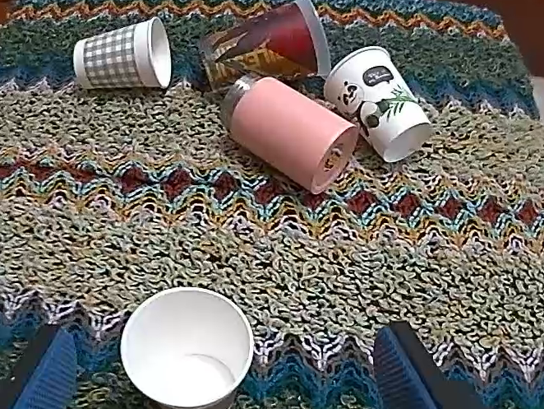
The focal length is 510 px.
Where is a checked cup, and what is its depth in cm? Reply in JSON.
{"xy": [125, 54], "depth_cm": 45.9}
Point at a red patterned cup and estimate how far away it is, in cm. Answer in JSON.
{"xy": [269, 46], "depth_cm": 44.7}
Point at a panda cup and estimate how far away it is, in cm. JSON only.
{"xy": [377, 104], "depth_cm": 40.4}
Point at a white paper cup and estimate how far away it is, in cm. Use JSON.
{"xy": [188, 355], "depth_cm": 26.8}
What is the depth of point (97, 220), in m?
0.413
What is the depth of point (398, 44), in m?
0.533
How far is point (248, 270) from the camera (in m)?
0.380
